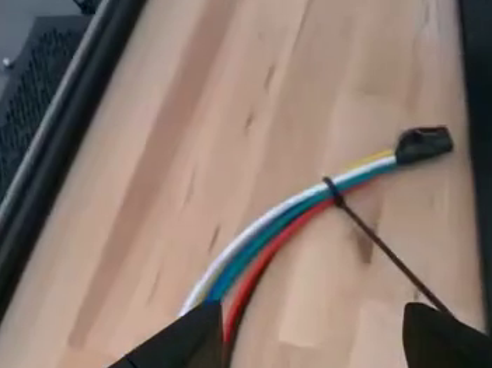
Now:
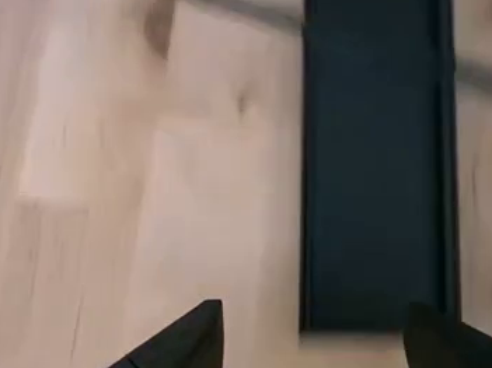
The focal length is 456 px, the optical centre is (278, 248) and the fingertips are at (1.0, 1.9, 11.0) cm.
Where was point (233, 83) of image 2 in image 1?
[412, 278]
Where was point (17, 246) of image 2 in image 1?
out of view
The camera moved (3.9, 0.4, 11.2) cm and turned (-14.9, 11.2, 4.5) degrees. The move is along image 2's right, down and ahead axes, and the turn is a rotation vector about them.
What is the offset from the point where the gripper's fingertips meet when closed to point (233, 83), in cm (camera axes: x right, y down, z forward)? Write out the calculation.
In image 1: (412, 278)
Lens distortion: small
Corrected for the turn = (412, 278) rotated by (14.9, -11.2, -4.5) degrees = (318, 152)
Shift in x = 318 - 233 = 85 px
Pixels from centre = 318 - 278 = 40 px
Depth = (focal length * move right - pixels from centre * move ahead) / shift = (456 * 3.9 - 40 * 11.2) / 85 = (1778.4 - 448) / 85 = 1330.4 / 85 = 15.7 cm
Right of the camera = (x - centre x) * depth / focal length = (233 - 278) * 15.7 / 456 = -1.5 cm
Down from the camera = (y - centre y) * depth / focal length = (83 - 248) * 15.7 / 456 = -5.7 cm
From the fingertips = (right, down, depth) - fingertips = (-1.5, -5.7, 15.7) - (1.0, 1.9, 11.0) = (-2.5, -7.6, 4.7) cm
Between the fingers? no
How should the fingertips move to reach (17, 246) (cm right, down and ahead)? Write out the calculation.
In image 1: out of view, so can't triangulate
Depth: about 15.4 cm
Right of the camera = (x - centre x) * depth / focal length = (17 - 278) * 15.4 / 456 = -8.8 cm
Down from the camera = (y - centre y) * depth / focal length = (246 - 248) * 15.4 / 456 = -0.1 cm
From the fingertips = (right, down, depth) - fingertips = (-8.8, -0.1, 15.4) - (1.0, 1.9, 11.0) = (-9.8, -2.0, 4.4) cm
Between the fingers? no
